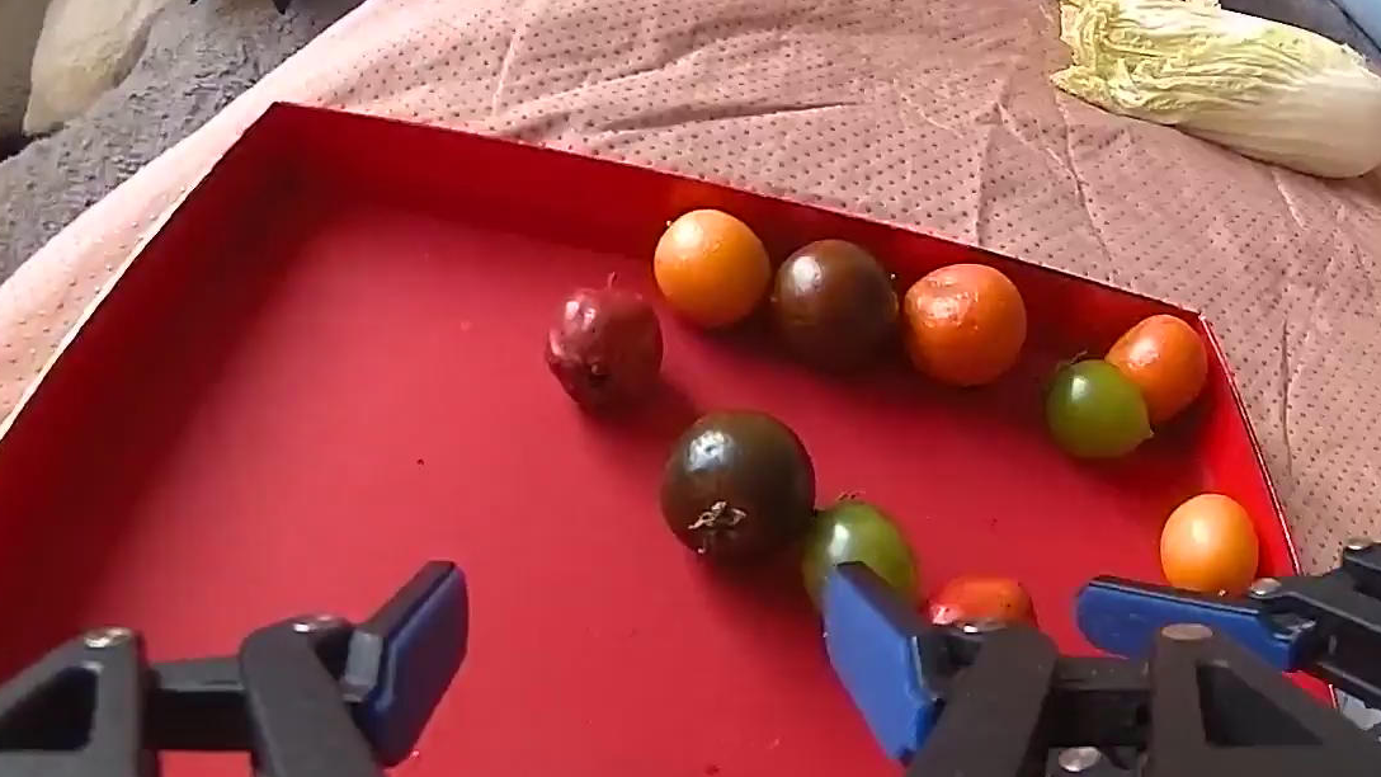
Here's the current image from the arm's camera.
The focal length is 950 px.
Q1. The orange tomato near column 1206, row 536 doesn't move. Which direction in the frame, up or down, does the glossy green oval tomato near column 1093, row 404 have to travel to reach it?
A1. down

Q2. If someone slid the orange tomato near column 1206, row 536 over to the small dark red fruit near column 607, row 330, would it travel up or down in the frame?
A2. up

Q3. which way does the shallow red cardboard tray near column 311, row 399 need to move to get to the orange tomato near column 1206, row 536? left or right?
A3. right

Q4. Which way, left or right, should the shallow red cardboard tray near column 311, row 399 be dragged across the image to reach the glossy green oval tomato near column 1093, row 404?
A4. right

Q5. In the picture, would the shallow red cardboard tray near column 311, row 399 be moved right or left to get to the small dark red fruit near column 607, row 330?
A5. right

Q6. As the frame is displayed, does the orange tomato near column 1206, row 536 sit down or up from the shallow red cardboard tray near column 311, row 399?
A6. down

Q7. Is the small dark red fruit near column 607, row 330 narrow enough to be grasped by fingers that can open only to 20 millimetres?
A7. No.

